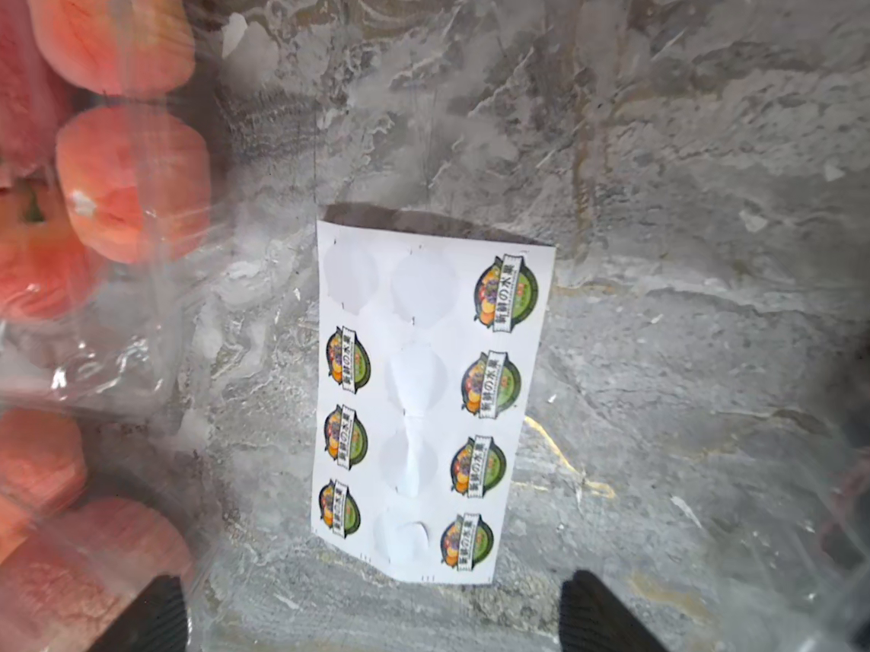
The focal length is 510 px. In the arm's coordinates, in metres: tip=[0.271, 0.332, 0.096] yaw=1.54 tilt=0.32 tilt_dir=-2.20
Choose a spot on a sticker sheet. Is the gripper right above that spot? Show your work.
Sticker sheet: pixel (427, 402)
Spot straight below the gripper: (446, 400)
Error right in the picture ≈ -0.006 m
Error up in the picture ≈ -0.001 m
Picture right, in the arm's axes = (cos(yaw), sin(yaw)) = (cos(1.54), sin(1.54)) = (0.031, 1.000)
Picture up, in the arm's axes = (-sin(yaw), cos(yaw)) = (-1.000, 0.031)
Move = error right * picture right + error up * picture up = -0.006 * (0.031, 1.000) + (-0.001) * (-1.000, 0.031) = (0.001, -0.006) m
New position = tip + move = (0.271, 0.332) + (0.001, -0.006) = (0.272, 0.326) m
Length of the move = sqrt(0.001^2 + (-0.006)^2) = 0.006 m
Lined up (within 0.02 m)? 0.006 < 0.02, so yes
